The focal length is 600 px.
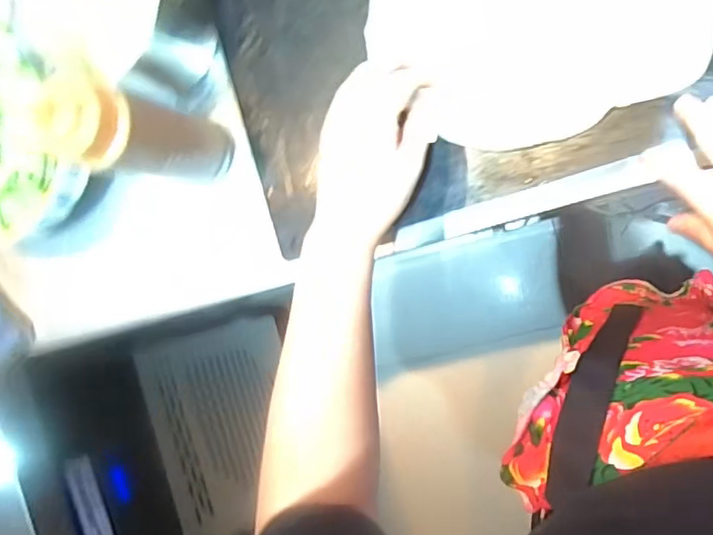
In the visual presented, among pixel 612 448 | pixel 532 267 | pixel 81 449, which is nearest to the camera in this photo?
pixel 612 448

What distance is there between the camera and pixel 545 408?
0.44 m

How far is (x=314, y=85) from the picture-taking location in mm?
548

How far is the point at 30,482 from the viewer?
2.412 ft

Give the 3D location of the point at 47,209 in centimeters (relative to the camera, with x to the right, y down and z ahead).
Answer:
(-27.7, -5.2, 61.8)

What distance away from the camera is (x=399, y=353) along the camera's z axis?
1.37m

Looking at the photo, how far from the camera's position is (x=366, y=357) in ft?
1.42

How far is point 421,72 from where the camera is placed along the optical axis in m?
0.51

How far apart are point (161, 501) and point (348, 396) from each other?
1.993ft

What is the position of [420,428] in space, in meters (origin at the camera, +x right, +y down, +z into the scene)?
(0.155, 0.373, 1.364)

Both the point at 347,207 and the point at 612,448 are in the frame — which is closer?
the point at 612,448

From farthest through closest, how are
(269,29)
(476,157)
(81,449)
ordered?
(81,449)
(269,29)
(476,157)

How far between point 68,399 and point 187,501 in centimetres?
25.7

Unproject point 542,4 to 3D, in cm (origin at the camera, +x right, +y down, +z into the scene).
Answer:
(16.0, -22.3, 49.8)

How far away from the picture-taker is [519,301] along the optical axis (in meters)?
1.30

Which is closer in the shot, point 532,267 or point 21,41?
point 21,41

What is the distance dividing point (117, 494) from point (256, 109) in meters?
0.56

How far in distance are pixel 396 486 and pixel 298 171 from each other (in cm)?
99.7

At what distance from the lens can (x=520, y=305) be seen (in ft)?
4.29

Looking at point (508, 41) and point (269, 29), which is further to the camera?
point (269, 29)

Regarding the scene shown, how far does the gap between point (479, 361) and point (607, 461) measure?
39.16 inches

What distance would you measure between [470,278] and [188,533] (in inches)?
29.25

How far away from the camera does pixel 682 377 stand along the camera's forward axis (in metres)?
0.40
